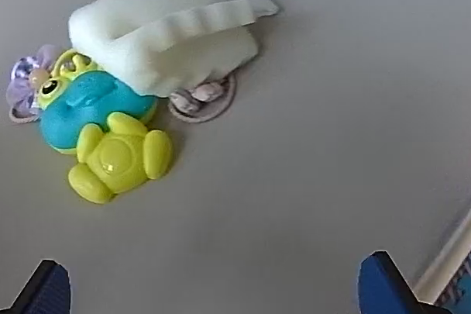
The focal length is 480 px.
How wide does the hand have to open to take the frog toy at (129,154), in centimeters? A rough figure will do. roughly 3 cm
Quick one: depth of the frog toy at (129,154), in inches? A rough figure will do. roughly 8 in
